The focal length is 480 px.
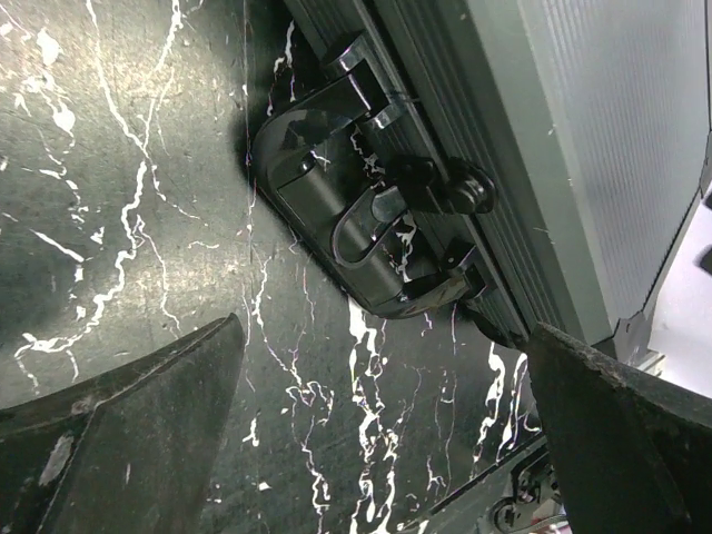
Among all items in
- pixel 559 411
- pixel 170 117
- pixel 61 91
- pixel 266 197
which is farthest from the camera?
pixel 266 197

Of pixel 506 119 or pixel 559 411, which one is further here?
pixel 506 119

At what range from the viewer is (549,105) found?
0.566 ft

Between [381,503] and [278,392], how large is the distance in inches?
5.38

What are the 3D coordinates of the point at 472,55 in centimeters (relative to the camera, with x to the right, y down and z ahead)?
(3.9, -7.1, 15.9)

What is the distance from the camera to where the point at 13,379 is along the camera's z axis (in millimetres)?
177

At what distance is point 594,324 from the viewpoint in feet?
0.830

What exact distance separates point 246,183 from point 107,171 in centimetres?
5.5

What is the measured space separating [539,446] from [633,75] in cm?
38.7

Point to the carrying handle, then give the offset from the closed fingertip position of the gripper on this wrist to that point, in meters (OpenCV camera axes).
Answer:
[365, 228], offset (-0.003, -0.038, 0.087)

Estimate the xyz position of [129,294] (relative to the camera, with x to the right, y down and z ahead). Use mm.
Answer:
(-89, 11, 196)

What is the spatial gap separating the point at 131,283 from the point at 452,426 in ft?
0.860

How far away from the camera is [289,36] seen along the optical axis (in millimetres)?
214

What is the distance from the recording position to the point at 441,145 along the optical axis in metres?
0.207

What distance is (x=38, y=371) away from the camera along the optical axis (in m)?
0.181

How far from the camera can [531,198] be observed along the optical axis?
0.197 meters

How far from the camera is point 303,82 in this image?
0.223 metres

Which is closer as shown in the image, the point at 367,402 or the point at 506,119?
the point at 506,119
